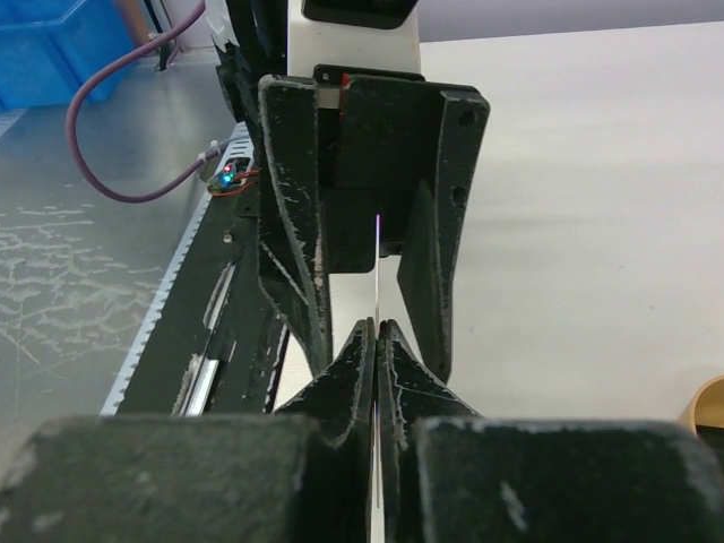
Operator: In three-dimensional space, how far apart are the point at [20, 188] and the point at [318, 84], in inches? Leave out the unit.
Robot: 21.2
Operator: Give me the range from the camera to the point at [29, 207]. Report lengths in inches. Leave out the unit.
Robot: 21.9
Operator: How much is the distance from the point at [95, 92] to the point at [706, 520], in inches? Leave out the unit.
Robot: 32.4
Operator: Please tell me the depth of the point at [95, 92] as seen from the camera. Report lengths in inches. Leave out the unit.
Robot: 27.5
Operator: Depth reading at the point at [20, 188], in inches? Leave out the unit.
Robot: 23.0
